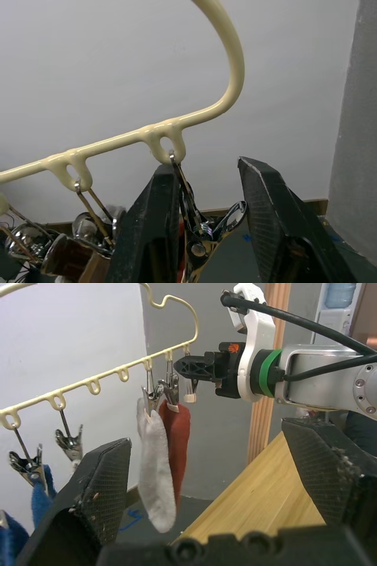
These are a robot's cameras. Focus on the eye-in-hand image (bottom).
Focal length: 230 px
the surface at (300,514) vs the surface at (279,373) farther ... The surface at (300,514)
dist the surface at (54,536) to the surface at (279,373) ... 20 cm
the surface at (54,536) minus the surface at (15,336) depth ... -65 cm
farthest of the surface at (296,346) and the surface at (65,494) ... The surface at (296,346)
